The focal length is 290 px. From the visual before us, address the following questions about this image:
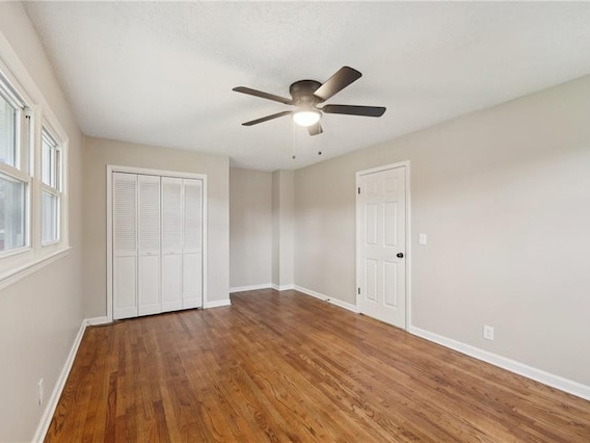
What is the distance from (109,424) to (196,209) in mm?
2954

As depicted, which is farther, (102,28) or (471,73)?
(471,73)

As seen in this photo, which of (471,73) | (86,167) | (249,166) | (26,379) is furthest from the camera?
(249,166)

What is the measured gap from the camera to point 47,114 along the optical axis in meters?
1.87

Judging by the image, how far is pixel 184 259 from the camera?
13.9ft

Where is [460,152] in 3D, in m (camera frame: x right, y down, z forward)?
(1.74, -0.73, 3.05)

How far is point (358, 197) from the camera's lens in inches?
170

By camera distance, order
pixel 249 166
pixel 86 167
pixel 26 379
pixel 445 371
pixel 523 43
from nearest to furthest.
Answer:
pixel 26 379 → pixel 523 43 → pixel 445 371 → pixel 86 167 → pixel 249 166

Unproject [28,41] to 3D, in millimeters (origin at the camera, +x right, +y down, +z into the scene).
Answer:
(-1478, -999, 1536)

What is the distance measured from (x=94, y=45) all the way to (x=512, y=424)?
12.1 ft

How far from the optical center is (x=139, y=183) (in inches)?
154

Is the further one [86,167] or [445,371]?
[86,167]

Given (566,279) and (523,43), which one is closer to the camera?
(523,43)

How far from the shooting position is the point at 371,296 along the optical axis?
4094 millimetres

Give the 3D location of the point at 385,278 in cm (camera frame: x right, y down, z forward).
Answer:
(121, 76, 387)

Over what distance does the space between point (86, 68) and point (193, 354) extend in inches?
104

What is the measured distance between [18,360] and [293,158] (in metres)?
4.09

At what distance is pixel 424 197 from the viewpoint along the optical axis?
3411 millimetres

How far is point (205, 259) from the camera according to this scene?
4401 millimetres

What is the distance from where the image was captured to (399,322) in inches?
144

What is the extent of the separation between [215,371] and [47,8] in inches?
108

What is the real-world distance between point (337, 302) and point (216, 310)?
194 centimetres

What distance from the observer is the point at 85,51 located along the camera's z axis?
6.06ft
